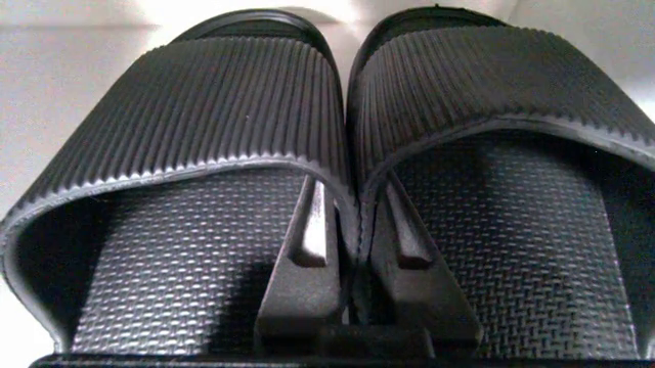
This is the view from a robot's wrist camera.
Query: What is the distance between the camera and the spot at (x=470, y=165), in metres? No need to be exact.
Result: Maybe 0.13 metres.
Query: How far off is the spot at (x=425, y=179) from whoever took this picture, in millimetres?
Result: Around 128 millimetres.
